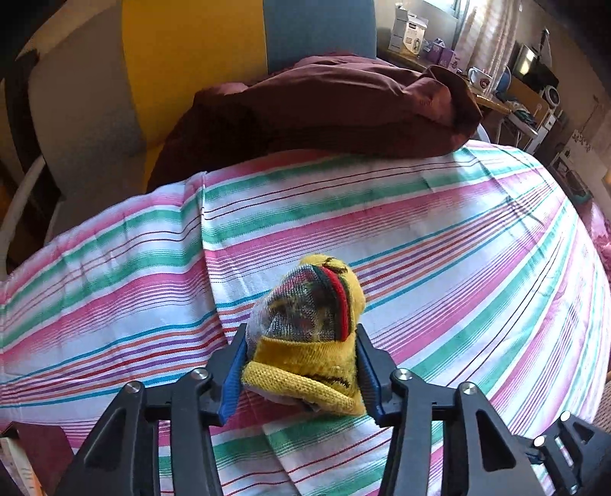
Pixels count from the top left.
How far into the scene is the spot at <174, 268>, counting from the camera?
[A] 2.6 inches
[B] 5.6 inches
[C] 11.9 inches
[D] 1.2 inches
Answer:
[B] 5.6 inches
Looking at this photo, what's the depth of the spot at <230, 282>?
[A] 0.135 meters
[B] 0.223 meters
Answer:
[A] 0.135 meters
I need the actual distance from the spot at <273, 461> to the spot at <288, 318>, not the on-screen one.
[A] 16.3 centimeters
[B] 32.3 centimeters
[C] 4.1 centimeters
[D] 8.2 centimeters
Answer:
[D] 8.2 centimeters
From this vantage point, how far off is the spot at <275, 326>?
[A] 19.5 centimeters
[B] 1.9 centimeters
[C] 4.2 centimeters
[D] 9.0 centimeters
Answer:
[D] 9.0 centimeters
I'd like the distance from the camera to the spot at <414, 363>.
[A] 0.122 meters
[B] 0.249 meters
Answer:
[A] 0.122 meters
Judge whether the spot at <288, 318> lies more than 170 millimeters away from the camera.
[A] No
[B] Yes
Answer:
[A] No
